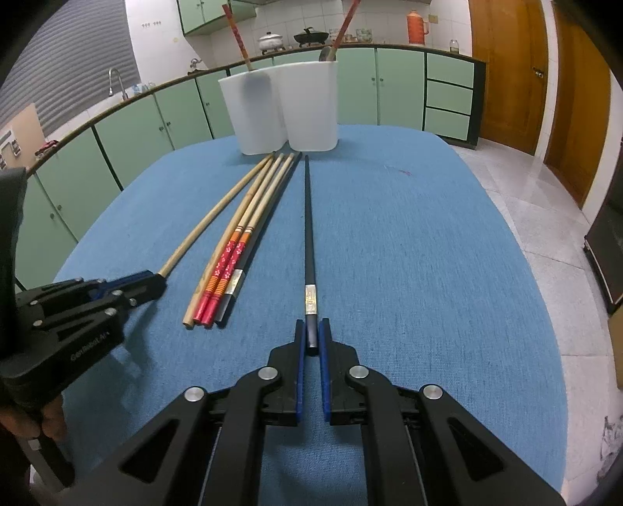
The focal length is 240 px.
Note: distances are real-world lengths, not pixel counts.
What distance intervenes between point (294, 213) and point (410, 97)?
73.38 inches

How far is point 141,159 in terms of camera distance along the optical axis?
114.7 centimetres

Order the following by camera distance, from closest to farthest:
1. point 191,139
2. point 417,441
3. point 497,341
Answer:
point 417,441 → point 497,341 → point 191,139

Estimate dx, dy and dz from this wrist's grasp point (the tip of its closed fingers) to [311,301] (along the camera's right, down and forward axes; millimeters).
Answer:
(-1, -15, 9)

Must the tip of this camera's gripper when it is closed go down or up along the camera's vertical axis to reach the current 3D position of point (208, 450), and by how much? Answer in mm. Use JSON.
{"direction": "down", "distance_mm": 20}

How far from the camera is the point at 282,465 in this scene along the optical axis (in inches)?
3.19

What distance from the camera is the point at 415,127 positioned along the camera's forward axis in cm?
155.7

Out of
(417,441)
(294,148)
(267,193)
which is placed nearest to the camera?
(417,441)

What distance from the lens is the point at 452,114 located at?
4.376ft

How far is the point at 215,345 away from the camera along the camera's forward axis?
0.128m

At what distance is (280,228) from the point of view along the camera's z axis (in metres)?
0.192

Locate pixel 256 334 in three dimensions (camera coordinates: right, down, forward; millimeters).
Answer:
(-32, 40, 131)

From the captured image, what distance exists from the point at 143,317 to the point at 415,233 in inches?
8.58

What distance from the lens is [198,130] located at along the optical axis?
5.033 feet

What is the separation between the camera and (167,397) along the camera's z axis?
105 millimetres

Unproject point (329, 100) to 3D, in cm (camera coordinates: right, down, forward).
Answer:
(2.1, -19.5, 23.5)

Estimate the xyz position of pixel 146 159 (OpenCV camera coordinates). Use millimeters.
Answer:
(-1080, -693, 1178)

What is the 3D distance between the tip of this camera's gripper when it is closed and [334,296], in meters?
0.025

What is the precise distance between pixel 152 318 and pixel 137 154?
1563 mm

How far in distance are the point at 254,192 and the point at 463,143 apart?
2.010m

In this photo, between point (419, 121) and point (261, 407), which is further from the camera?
point (419, 121)

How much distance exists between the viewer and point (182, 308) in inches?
5.84

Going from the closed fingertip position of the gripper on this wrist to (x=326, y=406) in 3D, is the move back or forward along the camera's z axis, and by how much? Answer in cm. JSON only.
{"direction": "back", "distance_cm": 6.2}

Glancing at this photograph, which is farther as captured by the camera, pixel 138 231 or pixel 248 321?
pixel 138 231

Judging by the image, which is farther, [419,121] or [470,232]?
[419,121]

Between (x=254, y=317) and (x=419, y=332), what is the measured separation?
0.096m
